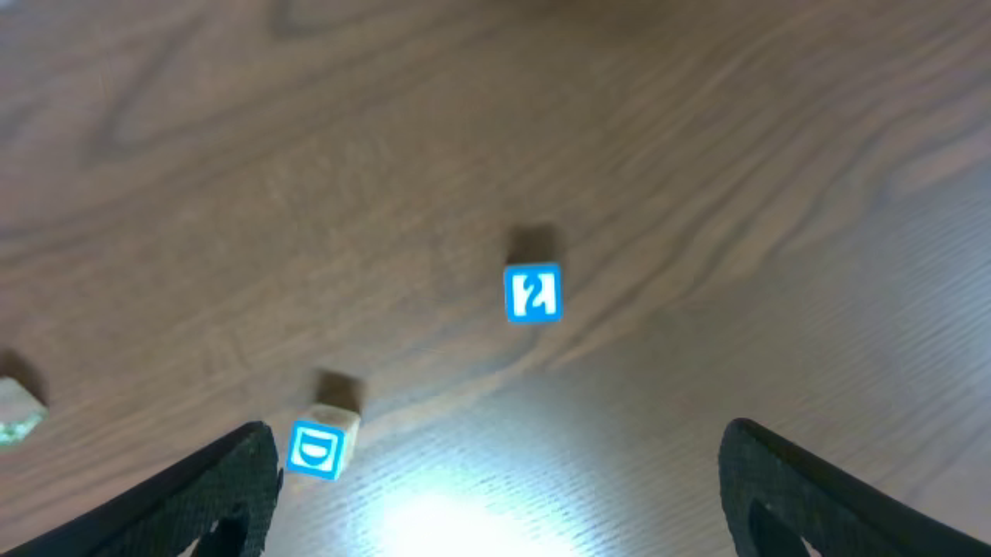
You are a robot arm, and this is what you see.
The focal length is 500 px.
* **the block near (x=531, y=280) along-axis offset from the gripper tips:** 17.4 cm
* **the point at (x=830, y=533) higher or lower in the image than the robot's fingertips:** lower
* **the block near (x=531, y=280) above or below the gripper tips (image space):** above
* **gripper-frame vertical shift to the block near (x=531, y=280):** down 4.4 cm
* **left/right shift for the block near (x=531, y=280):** right 2.1 cm
